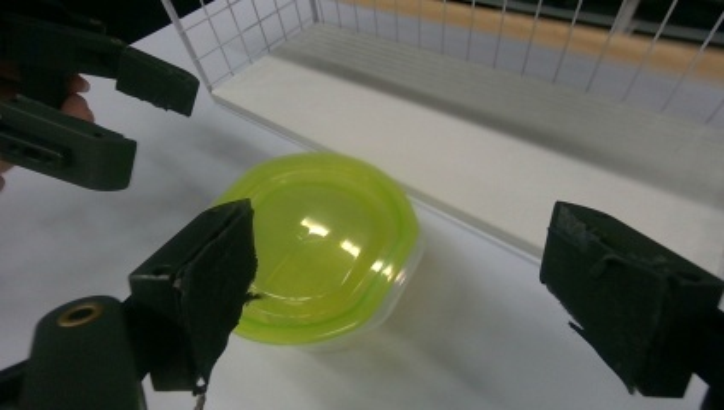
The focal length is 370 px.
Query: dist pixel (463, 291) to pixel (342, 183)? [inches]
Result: 3.7
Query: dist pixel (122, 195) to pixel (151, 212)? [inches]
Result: 1.5
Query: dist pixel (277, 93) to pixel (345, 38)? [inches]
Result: 4.2
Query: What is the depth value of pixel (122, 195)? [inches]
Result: 11.6
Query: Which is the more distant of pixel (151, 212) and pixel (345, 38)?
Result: pixel (345, 38)
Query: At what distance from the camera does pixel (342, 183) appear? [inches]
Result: 7.7
